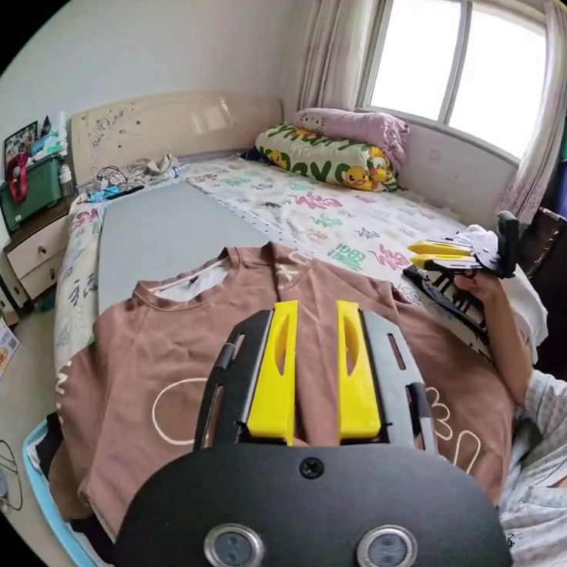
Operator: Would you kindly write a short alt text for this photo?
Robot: A wide-angle view of a bedroom, with a gripper in front of a brown top laid out by a bed.
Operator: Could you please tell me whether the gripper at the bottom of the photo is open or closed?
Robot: The gripper is open, with a gap between its two jaws.
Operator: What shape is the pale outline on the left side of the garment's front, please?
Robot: Roughly an oval.
Operator: Length of the straight line joining the spot at (x=161, y=360) and the surface at (x=182, y=251)? I need it in inches.
Robot: 14.1
Operator: Between the spot at (x=161, y=360) and the grey board at (x=161, y=238), which is further from where the shot was taken?
Robot: grey board
